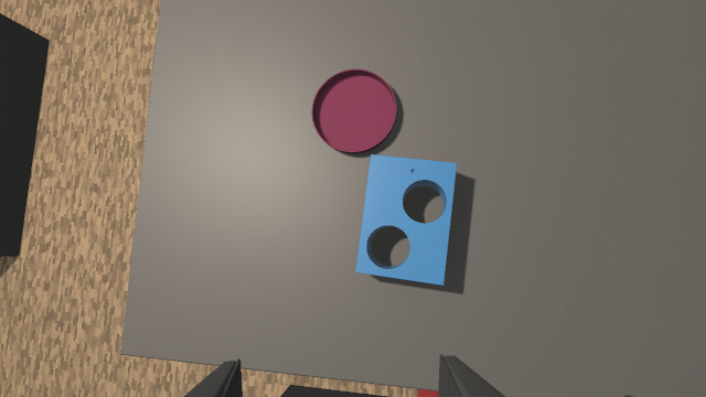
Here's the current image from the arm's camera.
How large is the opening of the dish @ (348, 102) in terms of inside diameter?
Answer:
0.099 m
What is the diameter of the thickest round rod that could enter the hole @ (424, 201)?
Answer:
0.046 m
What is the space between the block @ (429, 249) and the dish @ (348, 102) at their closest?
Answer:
0.014 m
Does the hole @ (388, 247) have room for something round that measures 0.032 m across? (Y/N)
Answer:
Y
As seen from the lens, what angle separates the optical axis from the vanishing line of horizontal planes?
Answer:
80°
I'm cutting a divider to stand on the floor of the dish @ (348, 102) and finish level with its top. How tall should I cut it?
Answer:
0.013 m
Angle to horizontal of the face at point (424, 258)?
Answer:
0°
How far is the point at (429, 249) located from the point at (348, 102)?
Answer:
0.207 m
